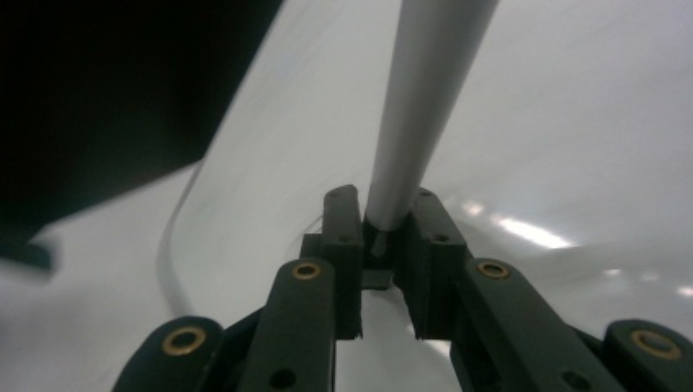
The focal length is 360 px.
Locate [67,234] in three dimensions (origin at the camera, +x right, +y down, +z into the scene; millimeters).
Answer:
(-299, 42, 379)

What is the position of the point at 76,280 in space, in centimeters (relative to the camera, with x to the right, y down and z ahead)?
(-23.6, 7.4, 30.9)

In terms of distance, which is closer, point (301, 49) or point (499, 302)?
point (499, 302)

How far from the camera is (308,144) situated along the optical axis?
0.176 meters

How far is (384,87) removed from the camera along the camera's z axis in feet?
0.502

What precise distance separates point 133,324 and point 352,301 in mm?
242

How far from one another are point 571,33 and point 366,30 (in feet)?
0.308

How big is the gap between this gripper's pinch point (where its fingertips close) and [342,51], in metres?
0.107

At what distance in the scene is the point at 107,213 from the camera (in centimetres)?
40.2

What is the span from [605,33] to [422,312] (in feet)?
0.311

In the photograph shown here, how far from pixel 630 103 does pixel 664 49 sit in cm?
1.5

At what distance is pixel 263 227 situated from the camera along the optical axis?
17.8 centimetres

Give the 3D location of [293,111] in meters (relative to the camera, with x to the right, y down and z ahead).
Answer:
(-0.029, -0.046, 0.195)

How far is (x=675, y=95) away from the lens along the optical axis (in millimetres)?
86

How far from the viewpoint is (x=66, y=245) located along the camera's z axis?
0.360m

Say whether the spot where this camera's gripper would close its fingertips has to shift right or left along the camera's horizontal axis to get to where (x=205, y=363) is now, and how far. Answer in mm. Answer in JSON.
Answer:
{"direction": "left", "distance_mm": 29}

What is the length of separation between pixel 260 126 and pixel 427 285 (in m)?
0.166

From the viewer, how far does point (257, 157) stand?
205 millimetres

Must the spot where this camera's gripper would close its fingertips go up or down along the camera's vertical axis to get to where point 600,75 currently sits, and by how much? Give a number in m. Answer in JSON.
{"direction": "up", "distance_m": 0.040}

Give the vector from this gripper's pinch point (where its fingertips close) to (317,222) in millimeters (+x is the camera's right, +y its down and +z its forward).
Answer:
(-21, 5, 38)

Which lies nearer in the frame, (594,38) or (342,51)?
(594,38)

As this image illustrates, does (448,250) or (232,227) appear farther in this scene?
(232,227)

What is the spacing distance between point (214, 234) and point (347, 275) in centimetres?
15.2

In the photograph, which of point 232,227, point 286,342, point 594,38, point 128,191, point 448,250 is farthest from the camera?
point 128,191

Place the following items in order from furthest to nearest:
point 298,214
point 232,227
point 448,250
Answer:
point 232,227, point 298,214, point 448,250

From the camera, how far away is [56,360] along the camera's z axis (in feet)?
0.779

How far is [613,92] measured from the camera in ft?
0.313
